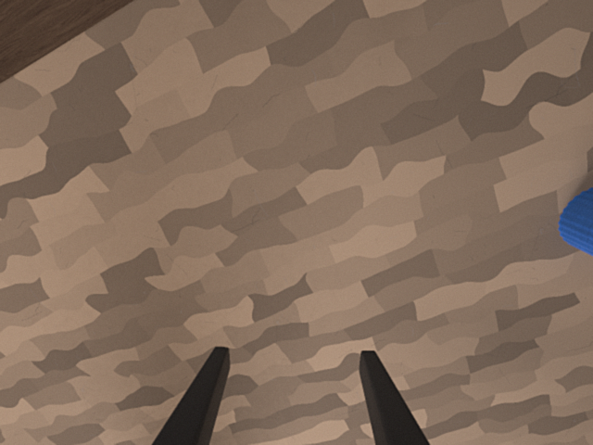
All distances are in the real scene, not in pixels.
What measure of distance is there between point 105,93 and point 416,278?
23.9 cm

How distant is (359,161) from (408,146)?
0.031m

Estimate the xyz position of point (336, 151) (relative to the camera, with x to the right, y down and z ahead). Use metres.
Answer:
(0.025, -0.045, 0.183)

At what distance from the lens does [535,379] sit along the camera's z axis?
24.3 cm

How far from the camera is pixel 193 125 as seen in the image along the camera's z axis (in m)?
0.180

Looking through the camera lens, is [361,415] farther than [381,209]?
Yes

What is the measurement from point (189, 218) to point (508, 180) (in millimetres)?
212

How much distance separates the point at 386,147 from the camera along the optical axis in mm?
181

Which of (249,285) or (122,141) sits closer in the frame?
(122,141)

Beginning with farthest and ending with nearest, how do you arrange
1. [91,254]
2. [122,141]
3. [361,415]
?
[361,415], [91,254], [122,141]

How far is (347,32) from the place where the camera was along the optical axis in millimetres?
160

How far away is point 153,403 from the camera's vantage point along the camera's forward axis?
10.57 inches

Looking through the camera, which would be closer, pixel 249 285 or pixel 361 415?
pixel 249 285

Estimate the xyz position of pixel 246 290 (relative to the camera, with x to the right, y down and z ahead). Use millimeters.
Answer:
(-39, 52, 222)

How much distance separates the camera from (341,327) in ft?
0.757

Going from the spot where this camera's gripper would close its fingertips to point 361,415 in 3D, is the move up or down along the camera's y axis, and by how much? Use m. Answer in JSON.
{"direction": "down", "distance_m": 0.118}

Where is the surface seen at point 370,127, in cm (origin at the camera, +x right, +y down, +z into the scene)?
(4.5, -5.8, 17.7)

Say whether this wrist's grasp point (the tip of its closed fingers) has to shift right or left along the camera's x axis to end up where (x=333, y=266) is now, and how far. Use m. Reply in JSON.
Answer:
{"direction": "right", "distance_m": 0.028}

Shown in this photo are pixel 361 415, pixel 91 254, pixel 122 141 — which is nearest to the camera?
pixel 122 141

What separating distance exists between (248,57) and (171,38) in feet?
0.145

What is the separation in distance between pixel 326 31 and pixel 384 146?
0.073 meters

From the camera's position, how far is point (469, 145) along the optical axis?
17.9 cm

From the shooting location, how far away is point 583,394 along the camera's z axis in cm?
24.7

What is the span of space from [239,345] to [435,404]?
181 millimetres

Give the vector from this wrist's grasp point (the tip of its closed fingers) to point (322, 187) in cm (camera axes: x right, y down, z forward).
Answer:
(1.8, -8.1, 6.7)

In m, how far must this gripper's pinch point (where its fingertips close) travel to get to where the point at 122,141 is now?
0.167

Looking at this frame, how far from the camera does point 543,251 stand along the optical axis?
0.202 m
